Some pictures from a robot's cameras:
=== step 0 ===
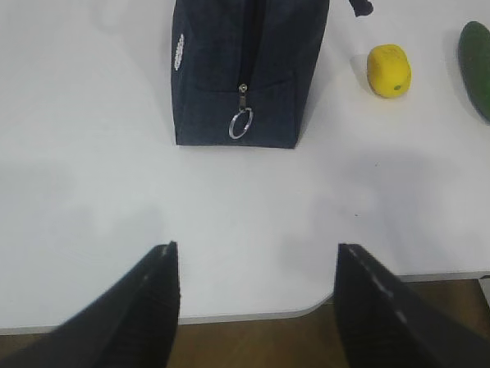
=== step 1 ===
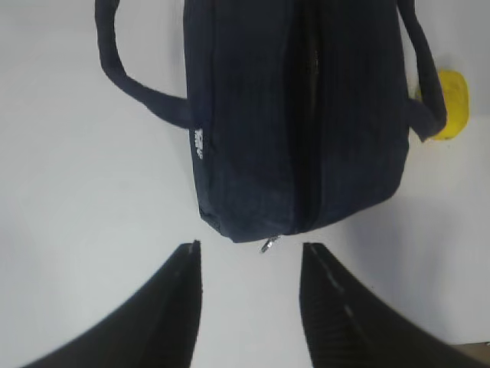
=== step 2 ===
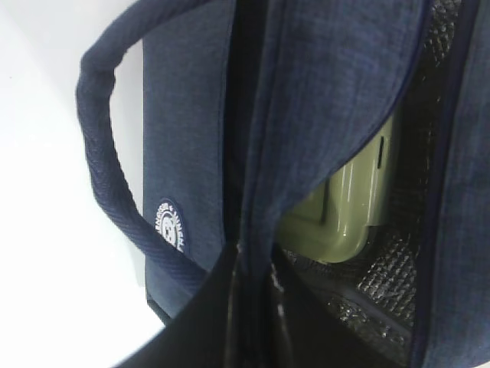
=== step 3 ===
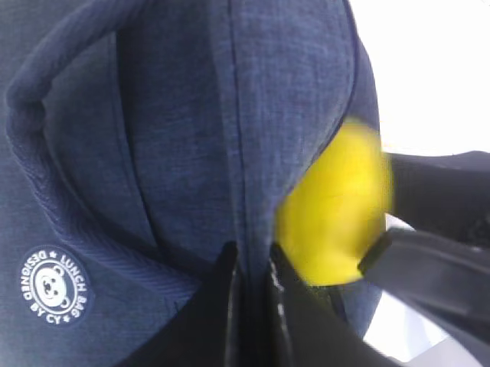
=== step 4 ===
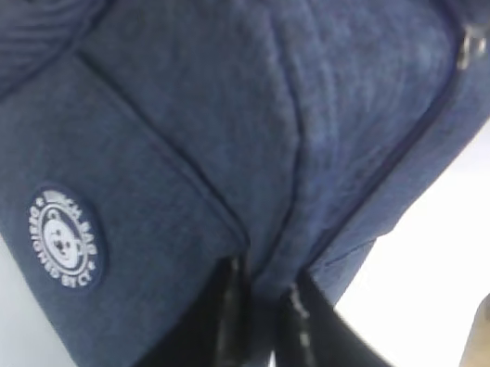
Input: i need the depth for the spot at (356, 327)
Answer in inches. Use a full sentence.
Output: The picture puts the spot at (356, 327) at a depth of 9.8 inches.
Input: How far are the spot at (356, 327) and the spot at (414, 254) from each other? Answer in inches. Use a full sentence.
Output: Between the spot at (356, 327) and the spot at (414, 254), the distance is 2.6 inches.
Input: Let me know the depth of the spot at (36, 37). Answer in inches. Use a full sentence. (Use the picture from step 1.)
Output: From the lens, the spot at (36, 37) is about 15.5 inches away.
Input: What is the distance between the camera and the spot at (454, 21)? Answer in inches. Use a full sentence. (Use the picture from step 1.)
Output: The camera is separated from the spot at (454, 21) by 16.2 inches.
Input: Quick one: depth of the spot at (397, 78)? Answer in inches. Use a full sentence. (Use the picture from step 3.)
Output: The depth of the spot at (397, 78) is 17.6 inches.
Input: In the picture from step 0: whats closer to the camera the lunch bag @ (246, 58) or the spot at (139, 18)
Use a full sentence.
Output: Comparing the lunch bag @ (246, 58) with the spot at (139, 18), the nearer to the camera is the lunch bag @ (246, 58).
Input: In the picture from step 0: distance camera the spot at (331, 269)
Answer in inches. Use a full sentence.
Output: The spot at (331, 269) is at a depth of 14.4 inches.
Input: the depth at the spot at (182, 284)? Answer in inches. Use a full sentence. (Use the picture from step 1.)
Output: The spot at (182, 284) has a depth from the camera of 3.6 inches.
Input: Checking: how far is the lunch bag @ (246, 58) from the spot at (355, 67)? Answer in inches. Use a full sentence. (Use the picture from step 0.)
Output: The real-world distance between the lunch bag @ (246, 58) and the spot at (355, 67) is approximately 9.3 inches.
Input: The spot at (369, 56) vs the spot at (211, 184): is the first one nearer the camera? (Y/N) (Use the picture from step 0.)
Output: N.
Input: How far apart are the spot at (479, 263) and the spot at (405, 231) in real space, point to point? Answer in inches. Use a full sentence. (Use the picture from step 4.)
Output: From the spot at (479, 263) to the spot at (405, 231) it is 2.2 inches.
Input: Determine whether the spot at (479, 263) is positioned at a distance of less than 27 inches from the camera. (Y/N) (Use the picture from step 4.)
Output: Y.
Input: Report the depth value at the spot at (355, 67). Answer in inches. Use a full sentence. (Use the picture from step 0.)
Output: Seen from the camera, the spot at (355, 67) lies at a depth of 19.9 inches.
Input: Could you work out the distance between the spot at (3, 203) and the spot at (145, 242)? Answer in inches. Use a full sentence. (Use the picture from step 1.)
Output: The segment joining the spot at (3, 203) and the spot at (145, 242) has a length of 5.8 inches.
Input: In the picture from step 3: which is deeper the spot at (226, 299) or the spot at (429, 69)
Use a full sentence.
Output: Of the two, the spot at (226, 299) and the spot at (429, 69), the farther is the spot at (429, 69).
